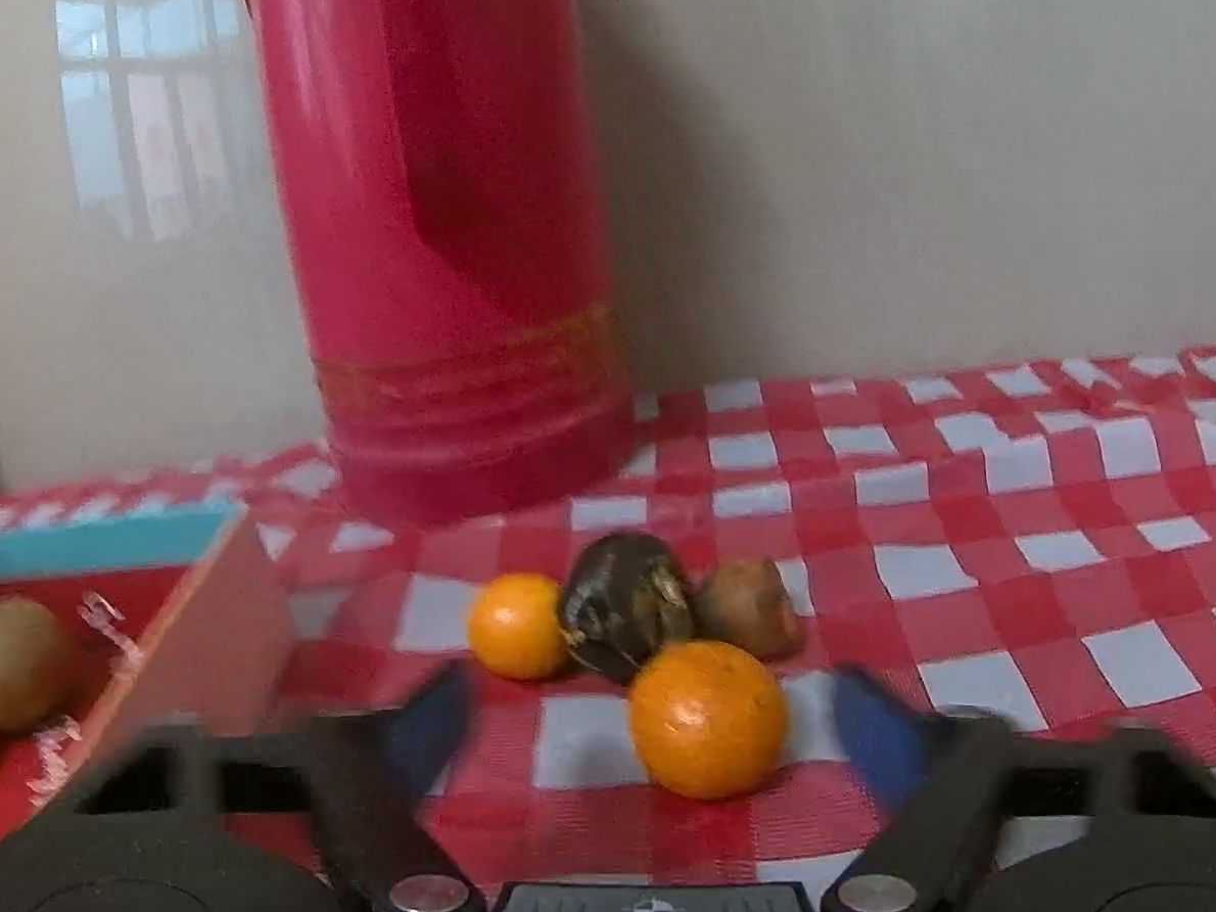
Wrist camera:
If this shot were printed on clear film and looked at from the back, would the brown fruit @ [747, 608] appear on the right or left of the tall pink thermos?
left
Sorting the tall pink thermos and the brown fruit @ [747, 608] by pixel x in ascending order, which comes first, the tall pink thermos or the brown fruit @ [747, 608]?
the tall pink thermos
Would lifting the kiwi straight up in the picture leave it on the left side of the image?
yes
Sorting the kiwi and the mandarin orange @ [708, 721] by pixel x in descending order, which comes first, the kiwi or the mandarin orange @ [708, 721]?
the mandarin orange
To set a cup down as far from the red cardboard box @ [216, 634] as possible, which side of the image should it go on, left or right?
right
